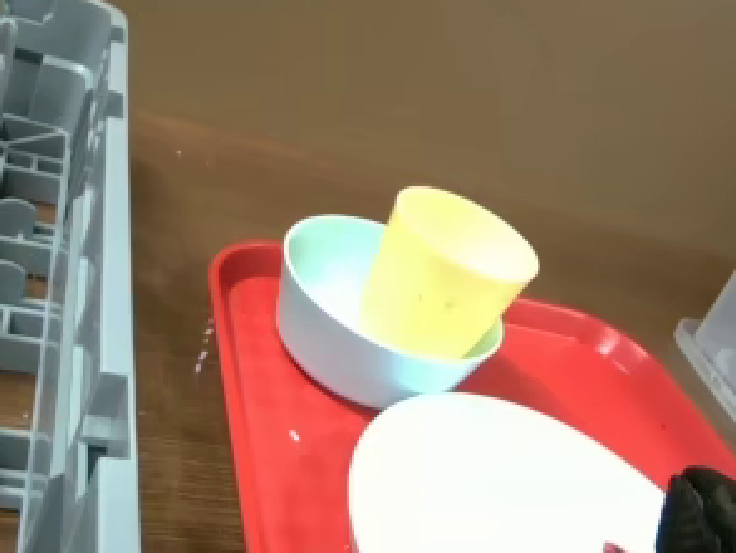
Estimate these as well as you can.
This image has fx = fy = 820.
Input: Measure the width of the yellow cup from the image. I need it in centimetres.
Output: 6.5
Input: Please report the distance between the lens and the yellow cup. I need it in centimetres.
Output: 36.7
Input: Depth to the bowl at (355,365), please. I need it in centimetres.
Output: 37.8
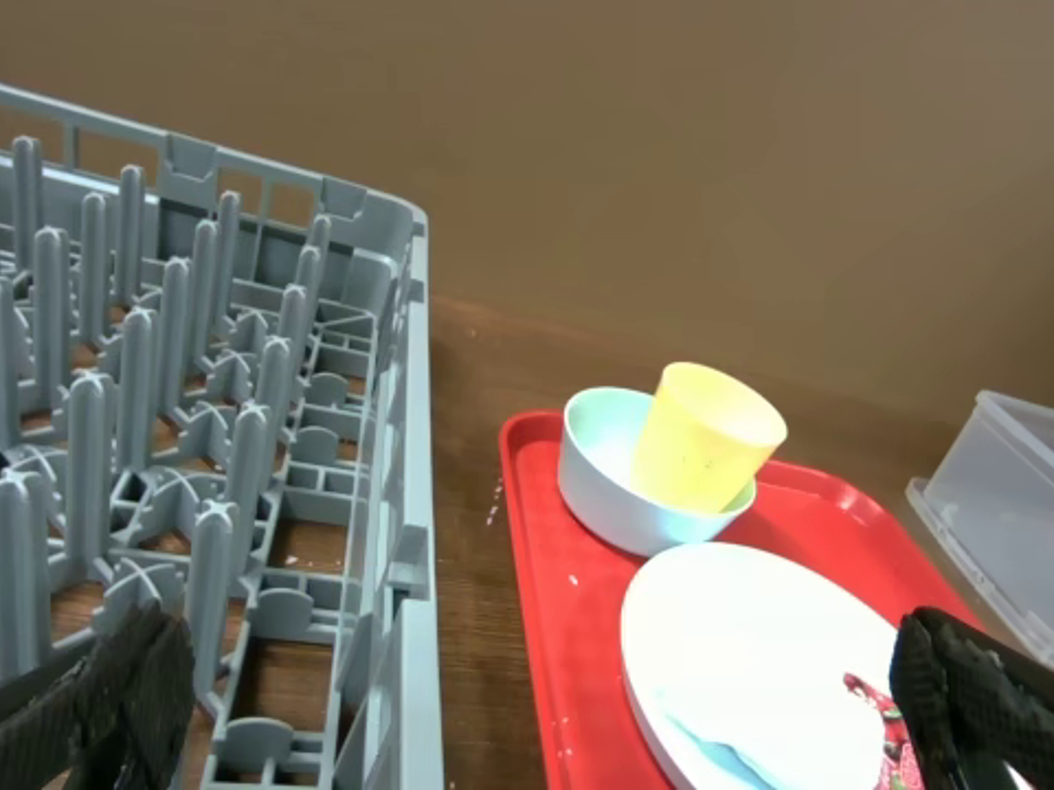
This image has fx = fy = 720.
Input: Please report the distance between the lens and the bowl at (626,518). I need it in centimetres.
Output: 37.8
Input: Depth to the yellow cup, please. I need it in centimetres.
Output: 36.7
